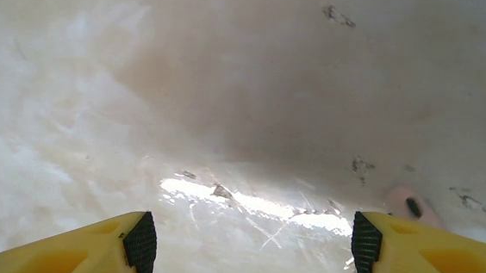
Q: In this picture, the pale pink earbud located at (410, 204) is left of the gripper or right? Reply in plain English.
A: The answer is right.
Q: Report the distance the pale pink earbud located at (410, 204) lies ahead of the fingertips along the gripper's heading. Reply in plain English.
A: Still 2.2 cm.
